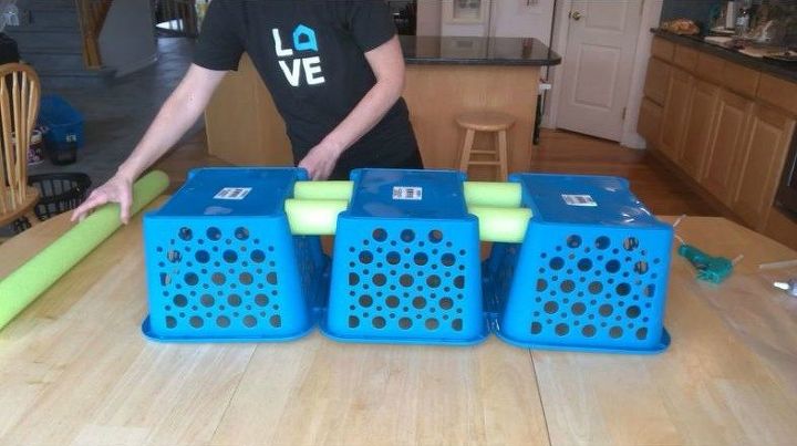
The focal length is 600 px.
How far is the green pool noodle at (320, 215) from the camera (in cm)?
88.0
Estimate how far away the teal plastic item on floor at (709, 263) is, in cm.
107.8
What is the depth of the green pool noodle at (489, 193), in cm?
99.6
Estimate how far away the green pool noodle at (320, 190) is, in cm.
99.5
